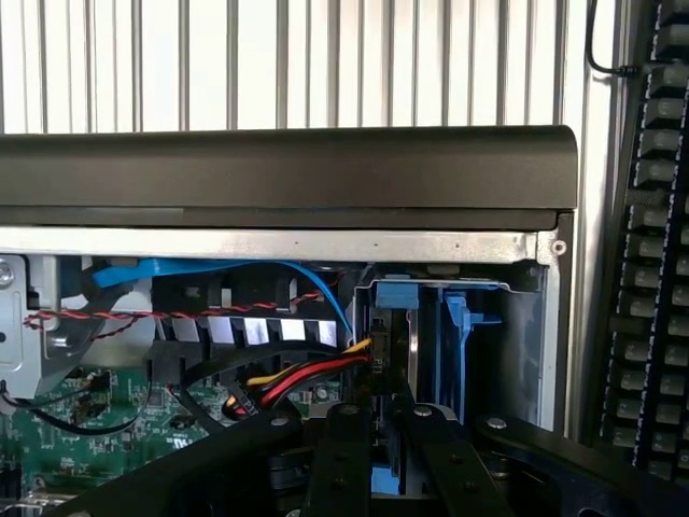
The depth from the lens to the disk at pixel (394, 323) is 6.7 inches.
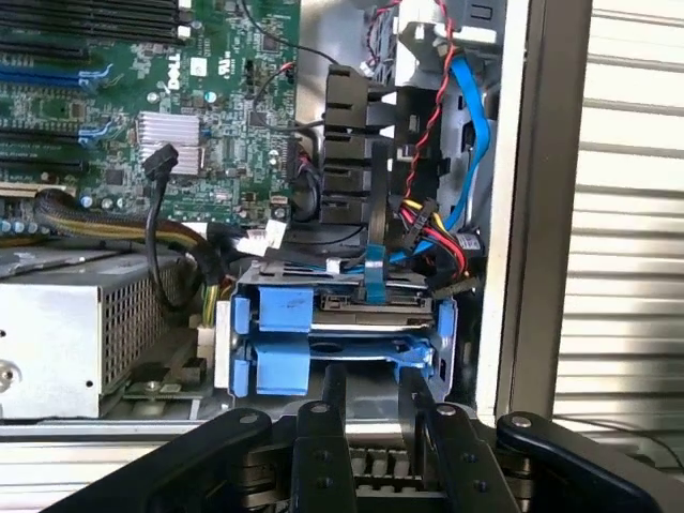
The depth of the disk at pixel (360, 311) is 8.8 inches.
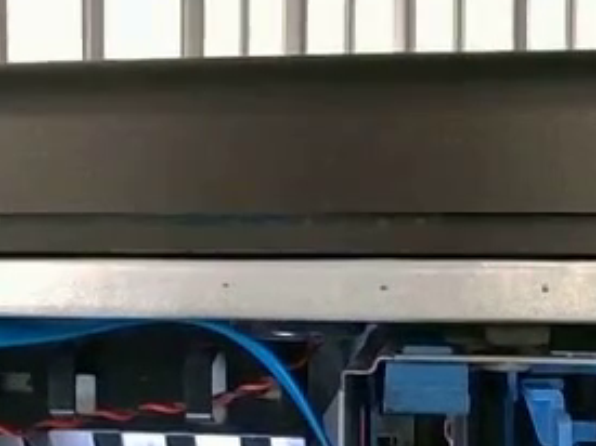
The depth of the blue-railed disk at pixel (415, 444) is 6.6 inches.
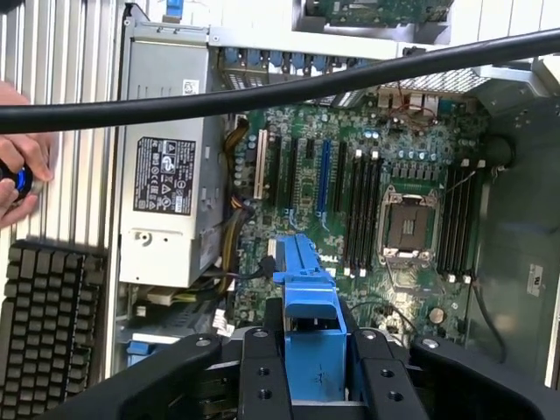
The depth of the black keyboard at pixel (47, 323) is 17.5 inches.
